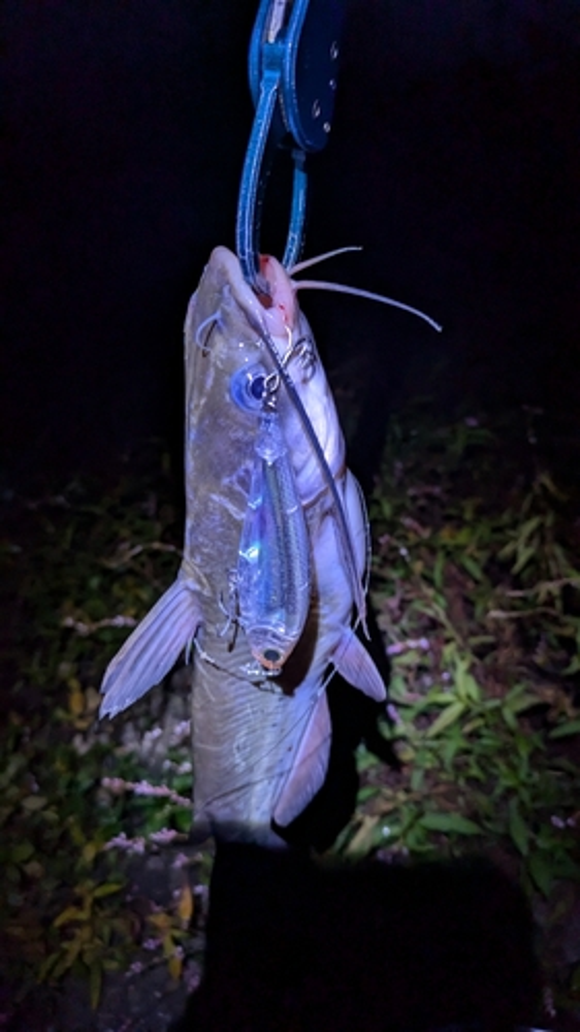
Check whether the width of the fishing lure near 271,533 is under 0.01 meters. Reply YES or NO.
NO
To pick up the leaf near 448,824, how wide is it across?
About 0.012 meters
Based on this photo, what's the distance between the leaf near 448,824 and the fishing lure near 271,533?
About 0.350 meters
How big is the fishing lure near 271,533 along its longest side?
About 0.125 meters
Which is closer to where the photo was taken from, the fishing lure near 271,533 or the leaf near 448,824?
The fishing lure
